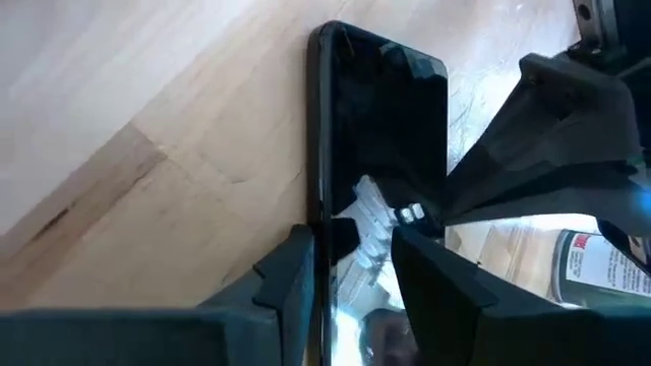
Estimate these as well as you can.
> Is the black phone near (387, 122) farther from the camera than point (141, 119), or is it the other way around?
The black phone near (387, 122)
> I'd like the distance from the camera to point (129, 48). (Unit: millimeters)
74 millimeters
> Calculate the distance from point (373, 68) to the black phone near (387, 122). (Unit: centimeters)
1.9 centimeters
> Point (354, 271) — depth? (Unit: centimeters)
10.9 centimeters
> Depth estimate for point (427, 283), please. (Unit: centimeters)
7.9 centimeters
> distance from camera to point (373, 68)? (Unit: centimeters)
11.1 centimeters
